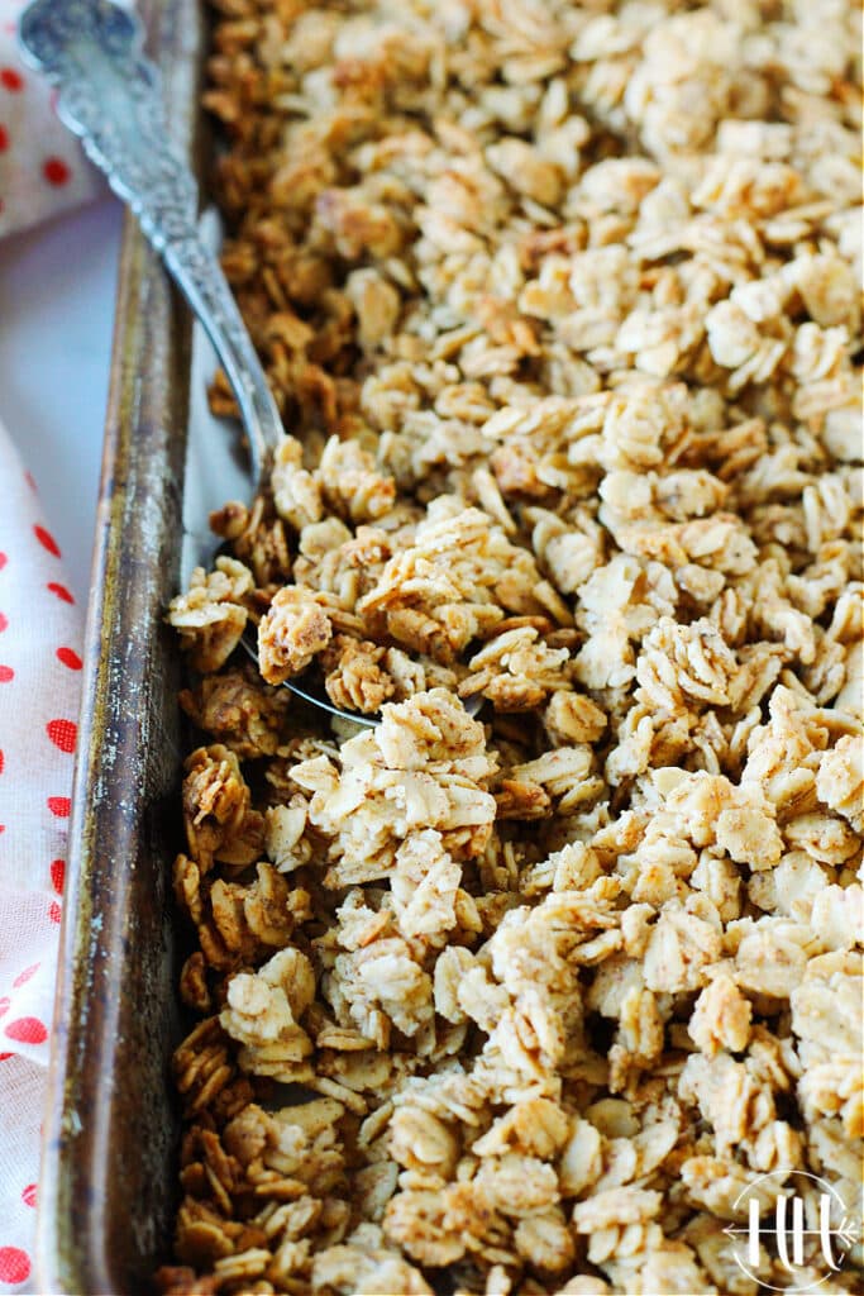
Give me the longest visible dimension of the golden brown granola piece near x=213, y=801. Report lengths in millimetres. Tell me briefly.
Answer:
The physical length of the golden brown granola piece near x=213, y=801 comes to roughly 25 millimetres.
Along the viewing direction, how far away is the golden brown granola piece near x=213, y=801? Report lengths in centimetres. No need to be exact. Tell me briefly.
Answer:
The golden brown granola piece near x=213, y=801 has a depth from the camera of 38 centimetres.
